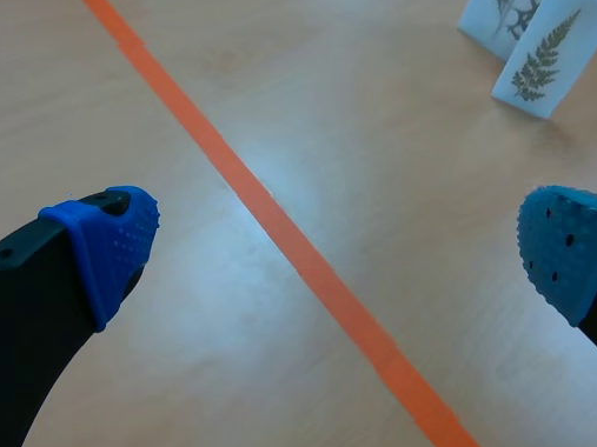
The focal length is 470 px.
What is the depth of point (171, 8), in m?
0.444
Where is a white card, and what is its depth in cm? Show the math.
Position in the image: (576, 17)
Edges: (526, 30), (586, 65)
Span in the image = sqrt((586 - 526)^2 + (65 - 30)^2) = 69 px
Physical span: about 5.6 cm
Distance from the camera = focal length * physical span / span in the image = 470 * 5.6 / 69 = 38.1 cm
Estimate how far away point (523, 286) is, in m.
0.305
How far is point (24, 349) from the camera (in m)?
0.075
